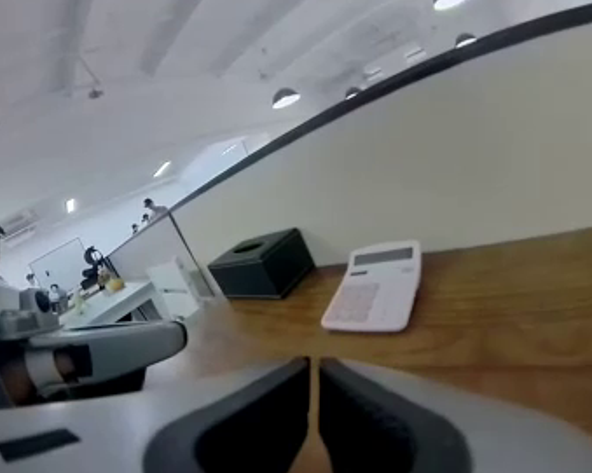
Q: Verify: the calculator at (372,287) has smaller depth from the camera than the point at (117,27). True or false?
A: true
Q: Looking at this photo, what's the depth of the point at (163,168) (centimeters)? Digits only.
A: 437.7
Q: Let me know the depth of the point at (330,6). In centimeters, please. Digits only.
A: 311.9
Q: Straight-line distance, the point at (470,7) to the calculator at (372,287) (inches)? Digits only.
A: 196.1
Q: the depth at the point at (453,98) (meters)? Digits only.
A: 0.280
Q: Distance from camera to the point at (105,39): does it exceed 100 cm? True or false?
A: true
